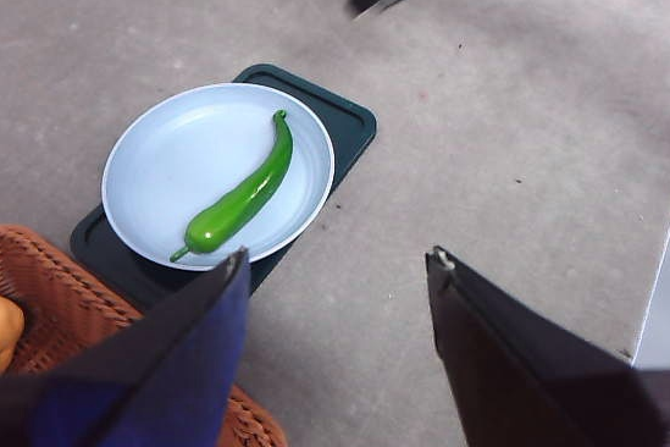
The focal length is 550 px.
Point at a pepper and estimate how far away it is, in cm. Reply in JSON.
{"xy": [221, 220], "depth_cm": 46.8}
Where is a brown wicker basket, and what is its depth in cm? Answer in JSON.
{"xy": [71, 312], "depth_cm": 40.4}
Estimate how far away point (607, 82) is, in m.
0.59
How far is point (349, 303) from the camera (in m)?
0.44
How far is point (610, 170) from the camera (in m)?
0.52
